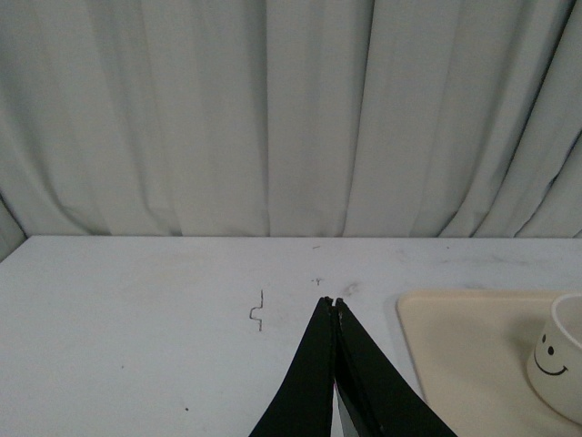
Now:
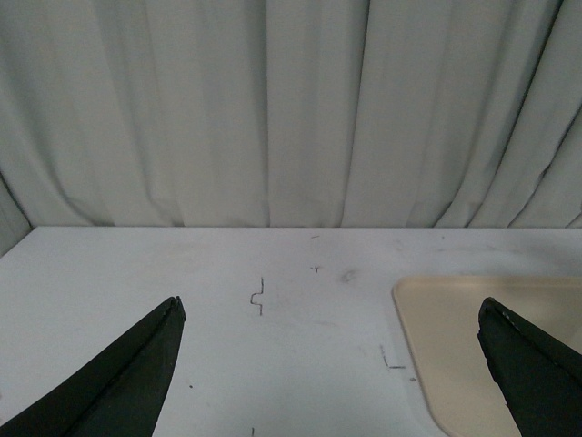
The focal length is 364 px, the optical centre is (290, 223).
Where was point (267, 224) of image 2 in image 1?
[267, 234]
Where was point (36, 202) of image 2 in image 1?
[30, 211]
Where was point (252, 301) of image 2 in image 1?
[251, 316]
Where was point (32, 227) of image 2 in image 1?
[26, 236]
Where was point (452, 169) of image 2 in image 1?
[457, 178]
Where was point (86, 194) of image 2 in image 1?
[82, 203]
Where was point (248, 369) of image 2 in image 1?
[247, 389]
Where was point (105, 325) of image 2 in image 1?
[99, 341]
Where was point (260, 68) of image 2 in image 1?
[260, 75]
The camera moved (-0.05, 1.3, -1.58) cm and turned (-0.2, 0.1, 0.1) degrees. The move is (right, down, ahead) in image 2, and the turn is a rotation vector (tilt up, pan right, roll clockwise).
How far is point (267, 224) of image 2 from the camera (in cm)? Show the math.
Match in image 1: (267, 234)
Lens distortion: small
Corrected for the turn = (267, 234) rotated by (0.2, -0.1, -0.1) degrees = (266, 233)
Disparity in y = 233 - 224 = 9 px, too small to triangulate
Depth by eye: about 60.3 cm
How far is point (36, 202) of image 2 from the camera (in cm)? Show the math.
Match in image 1: (30, 211)
Lens distortion: small
Corrected for the turn = (30, 211) rotated by (0.2, -0.1, -0.1) degrees = (29, 210)
Disparity in y = 210 - 202 = 8 px, too small to triangulate
Depth by eye: about 57.6 cm
